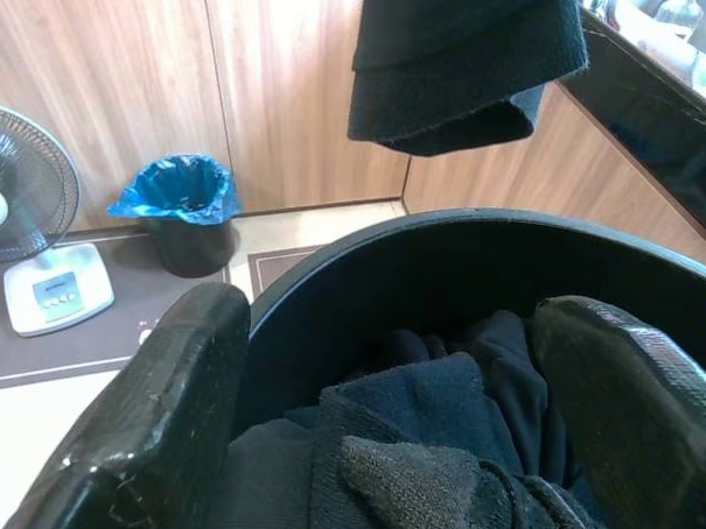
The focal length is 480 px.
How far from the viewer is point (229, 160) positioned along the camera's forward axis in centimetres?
114.1

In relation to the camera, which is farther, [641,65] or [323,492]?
[641,65]

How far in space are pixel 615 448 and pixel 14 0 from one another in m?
1.078

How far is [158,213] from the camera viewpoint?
115.3 cm

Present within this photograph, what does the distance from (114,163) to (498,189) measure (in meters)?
0.869

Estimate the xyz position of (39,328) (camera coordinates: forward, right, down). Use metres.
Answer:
(1.183, -0.795, 0.161)

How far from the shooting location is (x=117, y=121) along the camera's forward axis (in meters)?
1.009

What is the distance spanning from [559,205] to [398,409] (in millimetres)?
680

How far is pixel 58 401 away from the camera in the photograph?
3.555ft

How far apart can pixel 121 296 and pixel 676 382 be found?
4.539 ft

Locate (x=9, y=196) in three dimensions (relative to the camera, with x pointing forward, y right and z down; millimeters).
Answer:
(998, -735, -146)

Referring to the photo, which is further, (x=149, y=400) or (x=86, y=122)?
(x=86, y=122)

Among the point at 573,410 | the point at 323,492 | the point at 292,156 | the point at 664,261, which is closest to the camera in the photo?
the point at 573,410

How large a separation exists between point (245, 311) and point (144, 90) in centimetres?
102.6

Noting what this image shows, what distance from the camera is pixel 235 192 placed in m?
1.192

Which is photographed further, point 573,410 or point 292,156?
point 292,156

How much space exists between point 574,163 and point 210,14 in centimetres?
70.8

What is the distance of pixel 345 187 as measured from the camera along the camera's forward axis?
1.263 metres

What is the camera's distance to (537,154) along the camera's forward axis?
2.649 ft

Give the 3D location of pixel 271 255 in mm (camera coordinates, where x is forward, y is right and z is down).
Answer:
(1243, -214, -23)

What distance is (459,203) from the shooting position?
102.4cm

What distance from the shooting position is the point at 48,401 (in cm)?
108.2

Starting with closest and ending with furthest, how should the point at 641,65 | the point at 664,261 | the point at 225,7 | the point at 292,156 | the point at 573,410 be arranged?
the point at 573,410
the point at 664,261
the point at 641,65
the point at 225,7
the point at 292,156
